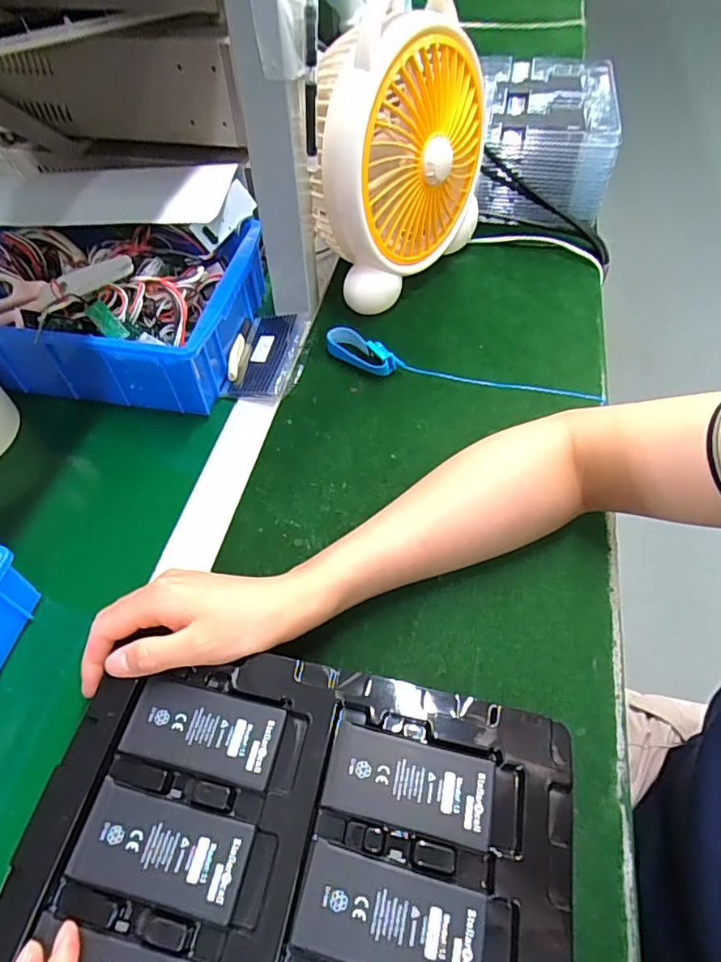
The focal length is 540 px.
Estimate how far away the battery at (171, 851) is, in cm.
27.7
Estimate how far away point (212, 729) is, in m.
0.307
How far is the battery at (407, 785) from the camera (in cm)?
29.1
